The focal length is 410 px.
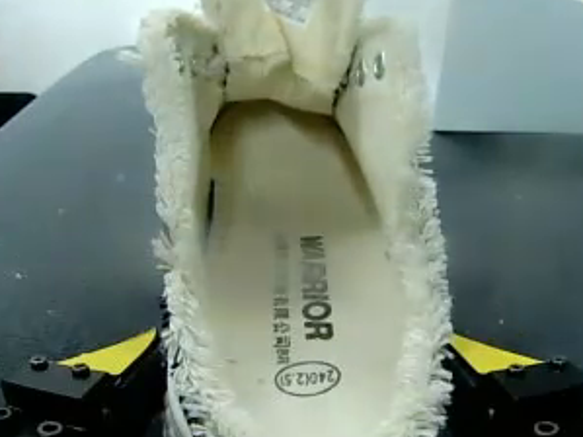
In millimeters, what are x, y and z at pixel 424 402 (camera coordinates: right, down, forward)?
(27, 39, 77)

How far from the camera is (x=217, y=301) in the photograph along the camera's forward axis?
0.13 metres

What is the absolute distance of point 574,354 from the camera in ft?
0.43

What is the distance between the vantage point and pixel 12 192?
21.2 centimetres

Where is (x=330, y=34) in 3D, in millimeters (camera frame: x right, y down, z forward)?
(15, -72, 149)

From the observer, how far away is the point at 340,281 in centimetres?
13.4

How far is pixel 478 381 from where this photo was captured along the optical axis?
80 millimetres

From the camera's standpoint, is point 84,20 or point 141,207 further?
point 84,20

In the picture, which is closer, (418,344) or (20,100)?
(418,344)

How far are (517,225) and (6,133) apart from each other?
1.281ft

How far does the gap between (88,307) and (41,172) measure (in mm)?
137

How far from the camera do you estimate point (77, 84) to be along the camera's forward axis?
41.0cm

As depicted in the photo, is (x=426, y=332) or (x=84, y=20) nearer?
(x=426, y=332)

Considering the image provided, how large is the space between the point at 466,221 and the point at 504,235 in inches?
0.88

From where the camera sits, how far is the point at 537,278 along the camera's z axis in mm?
173

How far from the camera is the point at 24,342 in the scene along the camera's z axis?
12.7 cm

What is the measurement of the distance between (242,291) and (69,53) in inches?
64.26

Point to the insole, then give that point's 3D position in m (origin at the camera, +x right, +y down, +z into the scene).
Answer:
(301,260), at (0.003, 0.015, 0.143)
